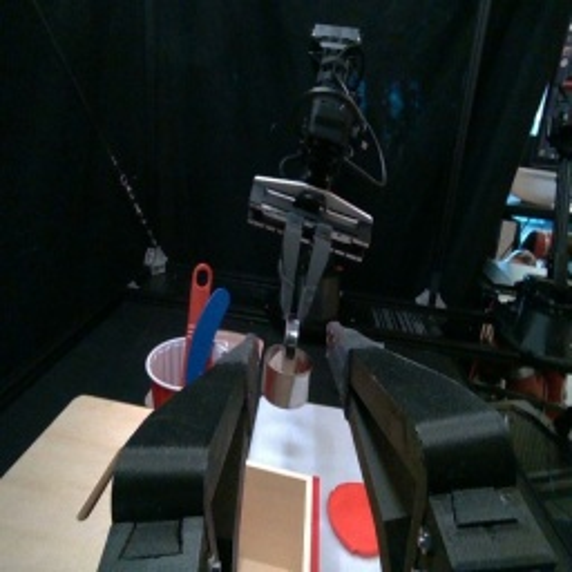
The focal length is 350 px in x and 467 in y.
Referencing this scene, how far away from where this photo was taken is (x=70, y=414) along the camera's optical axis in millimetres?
302

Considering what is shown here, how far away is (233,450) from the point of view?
108 mm

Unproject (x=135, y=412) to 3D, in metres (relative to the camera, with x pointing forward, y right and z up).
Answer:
(0.315, -0.137, -0.085)

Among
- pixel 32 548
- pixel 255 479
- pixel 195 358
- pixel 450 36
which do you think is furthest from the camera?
pixel 450 36

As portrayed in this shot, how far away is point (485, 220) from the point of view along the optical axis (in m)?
0.72

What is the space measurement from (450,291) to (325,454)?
493mm

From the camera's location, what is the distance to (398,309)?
786 mm

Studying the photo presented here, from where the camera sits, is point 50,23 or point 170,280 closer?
point 50,23

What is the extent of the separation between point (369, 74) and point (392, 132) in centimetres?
10.1

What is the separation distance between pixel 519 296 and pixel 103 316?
2.705 ft

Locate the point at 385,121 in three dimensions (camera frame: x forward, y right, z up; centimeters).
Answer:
(74.0, 21.1, 26.5)

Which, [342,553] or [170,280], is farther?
[170,280]

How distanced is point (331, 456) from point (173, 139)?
0.67 metres

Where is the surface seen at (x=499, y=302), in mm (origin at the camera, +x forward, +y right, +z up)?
(763, 469, -25)

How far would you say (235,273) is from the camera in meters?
0.88

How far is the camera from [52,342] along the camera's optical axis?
573 millimetres

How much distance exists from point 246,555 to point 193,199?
684 mm

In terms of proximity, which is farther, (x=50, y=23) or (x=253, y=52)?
(x=253, y=52)

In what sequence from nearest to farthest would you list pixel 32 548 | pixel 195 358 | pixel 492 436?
pixel 492 436
pixel 32 548
pixel 195 358

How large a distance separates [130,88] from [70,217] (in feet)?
0.89

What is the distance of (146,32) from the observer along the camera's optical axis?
769 millimetres

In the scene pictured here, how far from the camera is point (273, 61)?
75.5 centimetres

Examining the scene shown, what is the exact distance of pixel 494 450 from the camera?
7.2 centimetres
